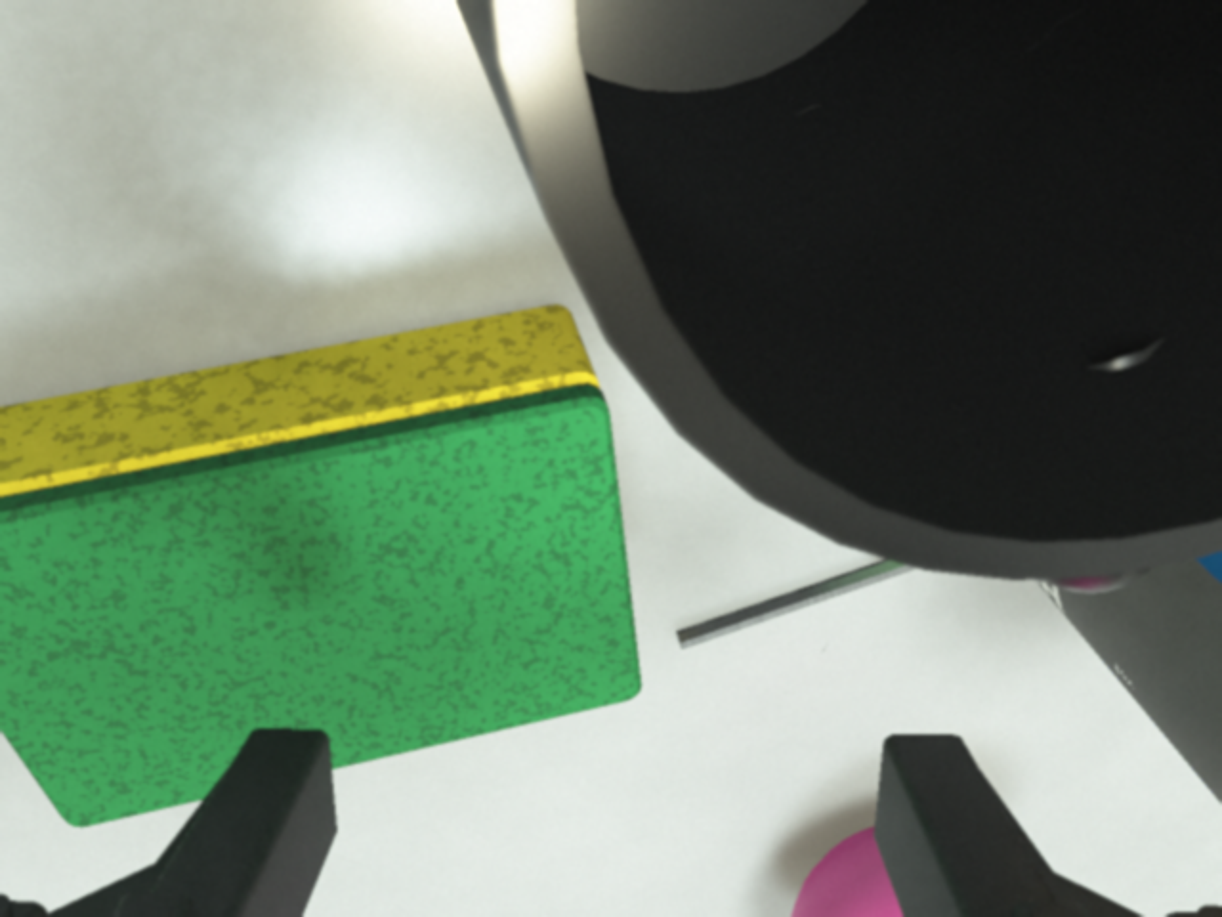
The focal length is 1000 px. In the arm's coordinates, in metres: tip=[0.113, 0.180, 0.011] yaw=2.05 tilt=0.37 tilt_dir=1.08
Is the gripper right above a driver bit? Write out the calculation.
Driver bit: at (789, 602)
Where the gripper would land: (557, 589)
Gap right in the image ≈ 0.054 m
Gap up in the image ≈ -0.039 m
Image right, in the arm's axes = (cos(yaw), sin(yaw)) = (cos(2.05), sin(2.05)) = (-0.461, 0.887)
Image up, in the arm's axes = (-sin(yaw), cos(yaw)) = (-0.887, -0.461)
Move = gap right · image right + gap up · image up = 0.054 · (-0.461, 0.887) + (-0.039) · (-0.887, -0.461) = (0.010, 0.066) m
Goal = tip + move = (0.113, 0.180) + (0.010, 0.066) = (0.123, 0.246) m
Distance to move = √(0.010² + 0.066²) = 0.067 m
Lined up (within 0.02 m)? 0.067 ≥ 0.02, so no
